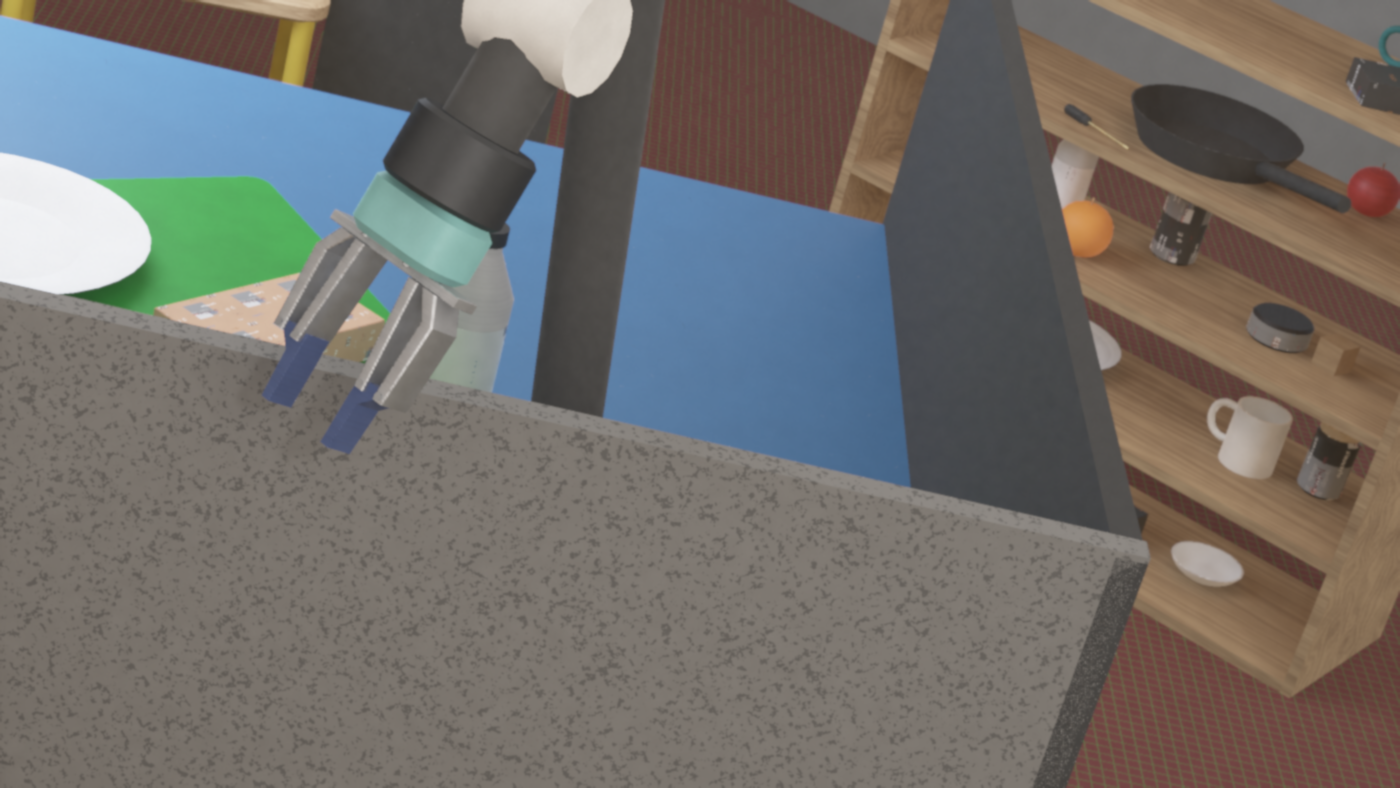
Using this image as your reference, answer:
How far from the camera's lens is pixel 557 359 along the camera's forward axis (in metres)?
1.790

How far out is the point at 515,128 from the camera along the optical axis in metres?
1.537

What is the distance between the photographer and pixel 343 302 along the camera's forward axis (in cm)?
157.9

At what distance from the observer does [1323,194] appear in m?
3.635

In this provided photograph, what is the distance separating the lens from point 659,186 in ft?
9.378

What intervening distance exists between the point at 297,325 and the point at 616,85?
24.3 centimetres

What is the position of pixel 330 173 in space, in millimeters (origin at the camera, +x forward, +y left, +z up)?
(2692, 345, 206)

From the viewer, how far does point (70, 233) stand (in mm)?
2442

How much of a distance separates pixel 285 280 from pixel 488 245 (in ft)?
2.858

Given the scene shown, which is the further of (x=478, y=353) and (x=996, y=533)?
(x=478, y=353)

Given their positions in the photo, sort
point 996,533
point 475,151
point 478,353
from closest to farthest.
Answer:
point 475,151 → point 996,533 → point 478,353

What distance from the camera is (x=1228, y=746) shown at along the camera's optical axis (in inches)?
143.67

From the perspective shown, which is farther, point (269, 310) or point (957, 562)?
point (269, 310)

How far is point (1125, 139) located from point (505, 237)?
1.788 meters

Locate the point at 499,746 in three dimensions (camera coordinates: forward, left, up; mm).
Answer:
(1754, 122, -215)

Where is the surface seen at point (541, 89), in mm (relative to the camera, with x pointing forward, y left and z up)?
(1535, 84, 162)

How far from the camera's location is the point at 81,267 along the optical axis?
2385mm

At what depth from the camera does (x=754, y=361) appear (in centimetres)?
255.9

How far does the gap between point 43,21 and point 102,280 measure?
255.7cm

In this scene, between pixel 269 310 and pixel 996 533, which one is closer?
pixel 996 533

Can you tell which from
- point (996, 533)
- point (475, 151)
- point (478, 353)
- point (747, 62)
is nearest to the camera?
point (475, 151)

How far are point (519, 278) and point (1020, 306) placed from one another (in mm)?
610

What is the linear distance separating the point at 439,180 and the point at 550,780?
42.9cm
